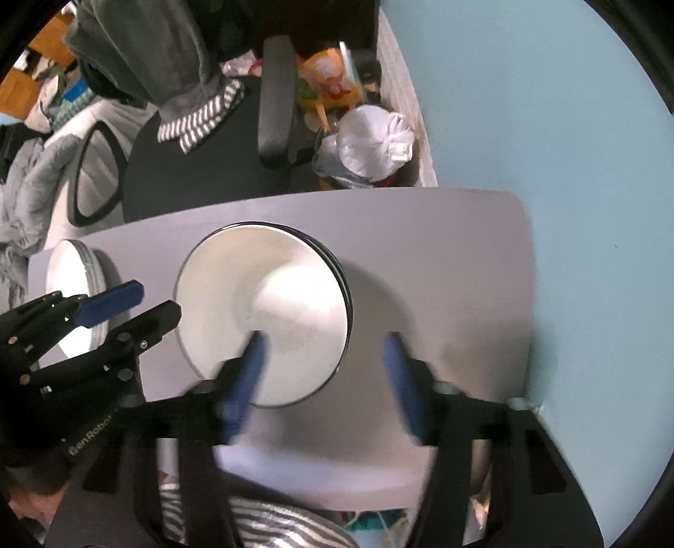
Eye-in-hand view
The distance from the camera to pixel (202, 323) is 6 in.
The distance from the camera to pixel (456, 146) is 14 in.
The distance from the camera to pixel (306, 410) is 9 in.
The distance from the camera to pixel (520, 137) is 7 in.
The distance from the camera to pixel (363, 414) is 9 in.
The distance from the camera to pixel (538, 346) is 8 in.
